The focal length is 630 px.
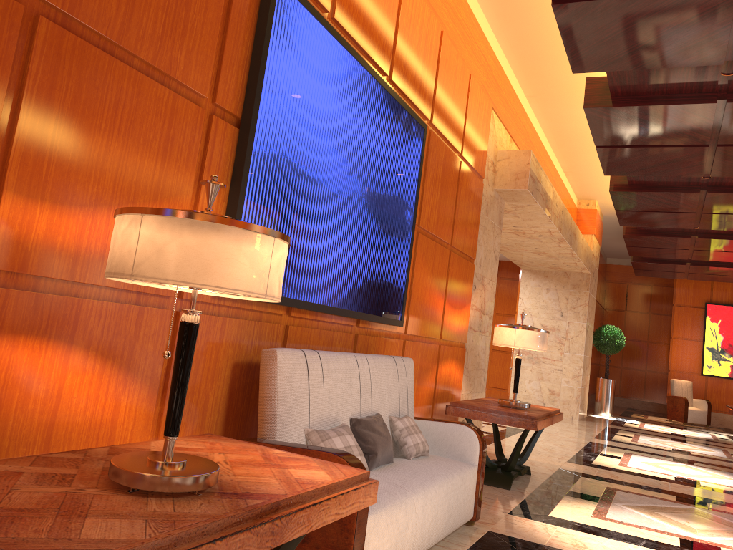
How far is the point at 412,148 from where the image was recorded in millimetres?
4360

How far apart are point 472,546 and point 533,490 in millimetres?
1848

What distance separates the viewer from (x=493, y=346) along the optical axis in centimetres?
1388

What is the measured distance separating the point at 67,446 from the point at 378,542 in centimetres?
121

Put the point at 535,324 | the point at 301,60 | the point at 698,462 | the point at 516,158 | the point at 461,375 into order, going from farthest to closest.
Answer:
the point at 535,324
the point at 698,462
the point at 516,158
the point at 461,375
the point at 301,60

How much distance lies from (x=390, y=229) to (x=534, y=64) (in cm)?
379

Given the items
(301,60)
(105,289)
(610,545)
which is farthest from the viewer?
(610,545)

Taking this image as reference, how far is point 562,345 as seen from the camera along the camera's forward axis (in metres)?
12.0

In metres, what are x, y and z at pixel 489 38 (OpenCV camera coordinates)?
(1.21, -2.07, 6.23)

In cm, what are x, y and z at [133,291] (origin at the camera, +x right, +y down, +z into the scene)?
(-83, 15, 227)

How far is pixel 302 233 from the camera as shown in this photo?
314 cm

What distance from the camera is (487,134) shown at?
20.3ft

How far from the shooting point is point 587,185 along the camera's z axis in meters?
11.4

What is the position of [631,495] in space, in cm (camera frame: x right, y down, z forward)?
(223, 207, 534)

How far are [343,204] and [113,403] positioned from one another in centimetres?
170

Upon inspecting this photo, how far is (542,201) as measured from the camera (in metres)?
7.29

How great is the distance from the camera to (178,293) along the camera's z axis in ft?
8.13

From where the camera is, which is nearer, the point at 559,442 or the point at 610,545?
the point at 610,545

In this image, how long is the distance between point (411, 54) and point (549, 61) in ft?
9.89

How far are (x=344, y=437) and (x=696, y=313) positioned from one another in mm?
14918

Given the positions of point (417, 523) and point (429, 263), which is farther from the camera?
point (429, 263)

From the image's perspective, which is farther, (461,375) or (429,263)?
(461,375)

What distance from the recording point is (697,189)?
7.79 meters
